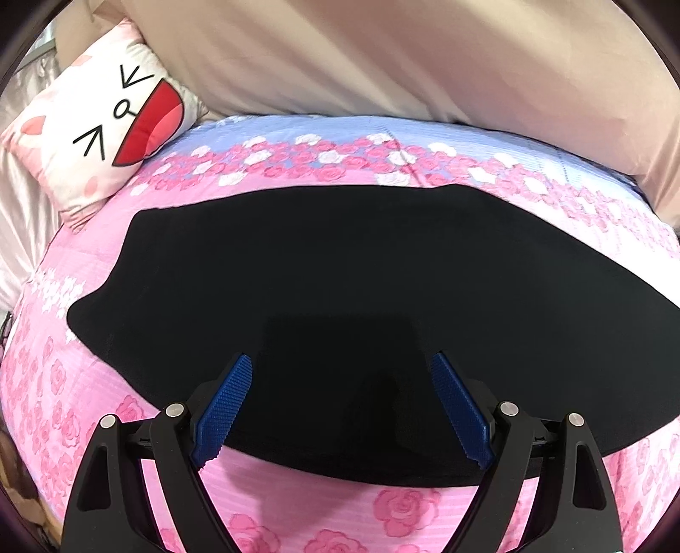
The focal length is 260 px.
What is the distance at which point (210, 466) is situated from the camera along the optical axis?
0.12 meters

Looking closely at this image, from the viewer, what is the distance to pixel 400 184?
26.0cm

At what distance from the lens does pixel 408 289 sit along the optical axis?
166mm

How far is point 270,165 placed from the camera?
0.30 m

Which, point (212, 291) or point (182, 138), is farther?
point (182, 138)

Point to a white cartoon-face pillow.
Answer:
[106, 114]

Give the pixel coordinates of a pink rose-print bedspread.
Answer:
[404,511]

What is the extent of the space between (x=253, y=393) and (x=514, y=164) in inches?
16.41

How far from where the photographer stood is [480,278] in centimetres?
16.7

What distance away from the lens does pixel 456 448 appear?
11.3 centimetres

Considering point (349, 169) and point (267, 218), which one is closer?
point (267, 218)

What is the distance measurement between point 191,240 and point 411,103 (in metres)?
0.37

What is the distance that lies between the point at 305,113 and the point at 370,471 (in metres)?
0.50

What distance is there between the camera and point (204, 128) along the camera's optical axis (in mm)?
418

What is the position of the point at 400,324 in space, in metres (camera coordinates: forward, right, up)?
(0.154, 0.036, -0.023)

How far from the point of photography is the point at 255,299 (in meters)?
0.17

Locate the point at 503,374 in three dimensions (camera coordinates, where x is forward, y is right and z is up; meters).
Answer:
(0.131, 0.099, -0.054)

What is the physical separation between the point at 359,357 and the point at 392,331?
0.03 m

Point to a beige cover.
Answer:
(382, 55)

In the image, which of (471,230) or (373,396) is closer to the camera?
(373,396)
